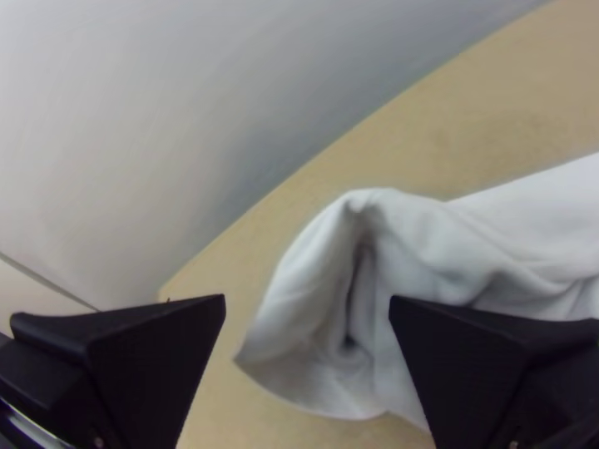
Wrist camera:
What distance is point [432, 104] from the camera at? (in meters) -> 0.177 meters from the camera.
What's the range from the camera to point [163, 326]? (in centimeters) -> 6.4 centimeters or so.
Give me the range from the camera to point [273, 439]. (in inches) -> 5.1 inches.
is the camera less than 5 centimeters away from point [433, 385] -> no
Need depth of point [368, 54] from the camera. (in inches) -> Close to 11.5 inches.
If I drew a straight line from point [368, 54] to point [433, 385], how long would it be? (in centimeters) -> 33.8 centimeters
